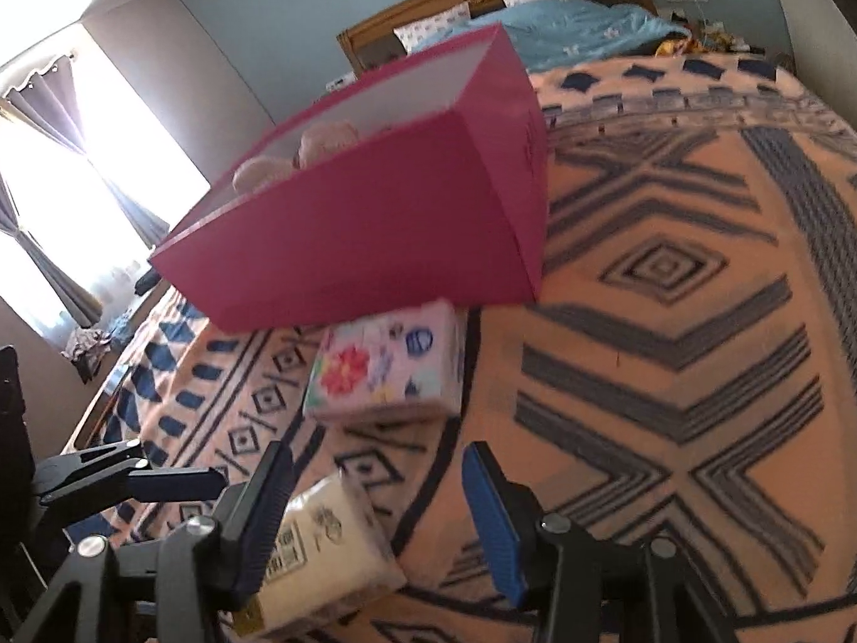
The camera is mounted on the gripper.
Checking the red flower against the blue duvet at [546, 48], the farther from the camera turns out to be the blue duvet.
The red flower is roughly 3 centimetres across.
Measured in 3D, the distance from the blue duvet at [546, 48] to the rigid pink cardboard box at [434, 206] is 139 centimetres.
Of the rigid pink cardboard box and the beige tissue pack, the one farther from the camera is the rigid pink cardboard box.
